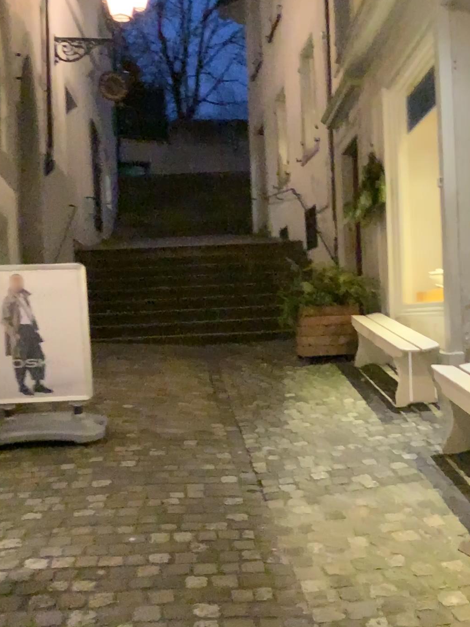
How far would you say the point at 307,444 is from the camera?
4355 millimetres

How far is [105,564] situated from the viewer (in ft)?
9.13

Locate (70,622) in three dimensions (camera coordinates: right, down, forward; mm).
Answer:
(-541, 1019, 2355)

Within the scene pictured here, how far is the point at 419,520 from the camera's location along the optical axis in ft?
10.1

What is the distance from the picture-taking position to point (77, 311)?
15.2ft

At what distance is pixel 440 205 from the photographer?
4998 mm

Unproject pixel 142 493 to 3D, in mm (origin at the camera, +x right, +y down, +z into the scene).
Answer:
(-463, 900, 3610)

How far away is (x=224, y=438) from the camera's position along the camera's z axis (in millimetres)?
4616

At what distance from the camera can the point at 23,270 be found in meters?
4.56

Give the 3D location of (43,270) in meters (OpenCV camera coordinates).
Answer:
(-1.20, -0.27, 4.57)

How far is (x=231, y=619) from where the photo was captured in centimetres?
240

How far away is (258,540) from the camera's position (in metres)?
3.04
